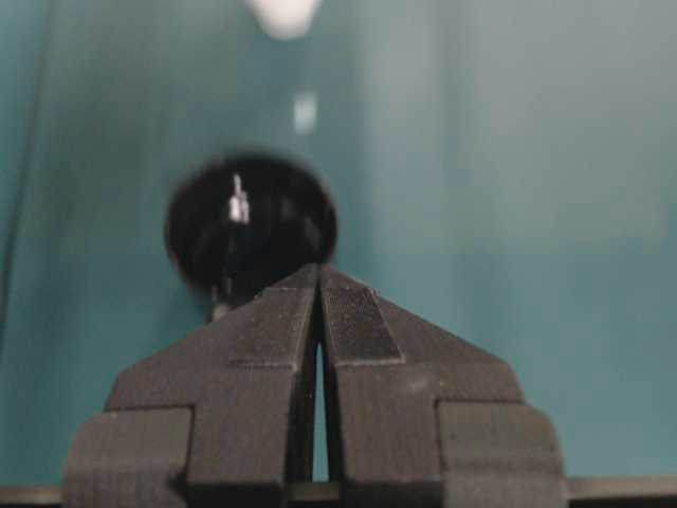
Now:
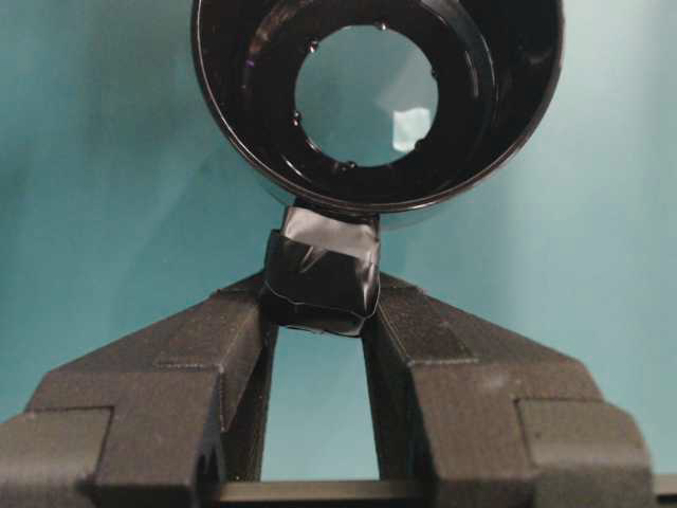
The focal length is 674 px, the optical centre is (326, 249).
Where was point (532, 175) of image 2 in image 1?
[380, 128]
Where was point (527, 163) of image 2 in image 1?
[377, 122]
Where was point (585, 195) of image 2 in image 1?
[412, 135]
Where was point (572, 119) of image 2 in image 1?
[400, 97]
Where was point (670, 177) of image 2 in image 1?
[459, 121]
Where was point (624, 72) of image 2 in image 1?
[427, 71]
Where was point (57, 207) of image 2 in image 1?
[109, 170]
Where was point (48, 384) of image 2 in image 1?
on the gripper
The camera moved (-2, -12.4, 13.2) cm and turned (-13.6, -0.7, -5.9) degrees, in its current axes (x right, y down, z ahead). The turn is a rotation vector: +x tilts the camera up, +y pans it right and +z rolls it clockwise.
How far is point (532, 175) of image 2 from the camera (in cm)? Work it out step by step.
Match in image 1: (380, 128)
Lens distortion: small
Without the rotation = (380, 128) rotated by (13.6, 0.7, 5.9) degrees = (414, -41)
Parallax in y = -41 - 175 = -216 px
Pixels from centre = -41 - 249 = -290 px
Depth = (focal length * move down - pixels from centre * move ahead) / parallax = (674 * (-12.4) - (-290) * 13.2) / (-216) = (-8357.6 - (-3828)) / (-216) = -4529.6 / (-216) = 21.0 cm
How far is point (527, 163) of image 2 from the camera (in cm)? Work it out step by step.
Match in image 1: (377, 122)
Lens distortion: small
Without the rotation = (377, 122) rotated by (13.6, 0.7, 5.9) degrees = (412, -48)
Parallax in y = -48 - 163 = -211 px
Pixels from centre = -48 - 249 = -297 px
Depth = (focal length * move down - pixels from centre * move ahead) / parallax = (674 * (-12.4) - (-297) * 13.2) / (-211) = (-8357.6 - (-3920.4)) / (-211) = -4437.2 / (-211) = 21.0 cm
